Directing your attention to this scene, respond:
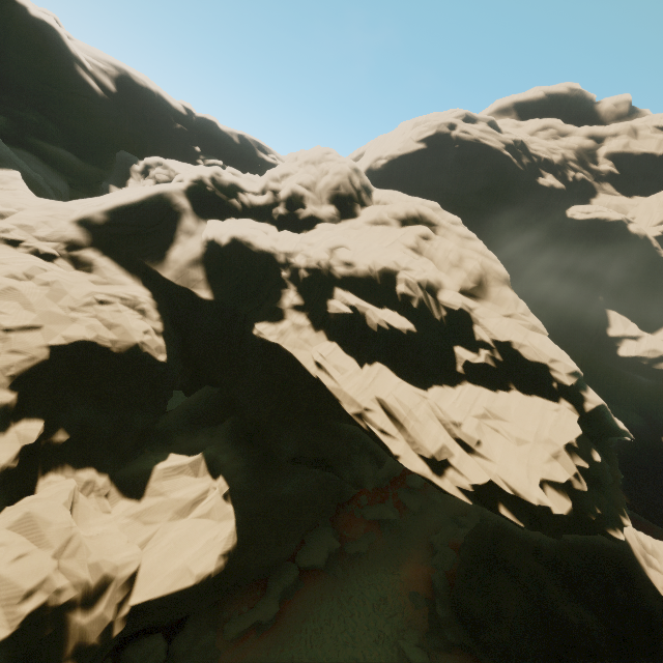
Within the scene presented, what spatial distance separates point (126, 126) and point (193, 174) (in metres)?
21.3

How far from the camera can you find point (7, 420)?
13.5m

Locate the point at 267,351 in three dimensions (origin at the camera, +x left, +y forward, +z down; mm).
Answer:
(4216, 21938, 1337)

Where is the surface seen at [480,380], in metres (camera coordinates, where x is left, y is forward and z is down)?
(-8.37, 18.67, 2.77)

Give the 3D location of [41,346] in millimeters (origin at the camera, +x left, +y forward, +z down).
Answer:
(13634, 15609, 707)

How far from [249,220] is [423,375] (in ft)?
61.3

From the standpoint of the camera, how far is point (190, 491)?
17.6 metres

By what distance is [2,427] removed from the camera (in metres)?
13.2

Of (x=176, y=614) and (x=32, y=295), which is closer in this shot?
(x=176, y=614)

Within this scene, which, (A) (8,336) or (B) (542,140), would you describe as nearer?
(A) (8,336)

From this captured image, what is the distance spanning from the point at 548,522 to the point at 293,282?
63.2ft

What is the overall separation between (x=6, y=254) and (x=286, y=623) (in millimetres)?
25525

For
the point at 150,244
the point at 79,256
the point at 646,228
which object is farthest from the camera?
the point at 646,228

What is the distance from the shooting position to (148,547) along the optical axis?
15.1m

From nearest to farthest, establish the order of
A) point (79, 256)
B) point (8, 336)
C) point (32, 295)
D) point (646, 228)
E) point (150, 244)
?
point (8, 336) → point (32, 295) → point (79, 256) → point (150, 244) → point (646, 228)

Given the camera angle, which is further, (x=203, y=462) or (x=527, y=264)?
(x=527, y=264)

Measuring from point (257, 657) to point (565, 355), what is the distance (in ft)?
74.6

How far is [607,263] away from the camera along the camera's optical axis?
183 feet

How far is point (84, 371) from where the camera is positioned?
1728cm

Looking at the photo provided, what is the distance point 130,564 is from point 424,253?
78.7ft

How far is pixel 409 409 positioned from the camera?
1616 centimetres

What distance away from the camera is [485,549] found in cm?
2398

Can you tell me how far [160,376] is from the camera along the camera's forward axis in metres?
20.9
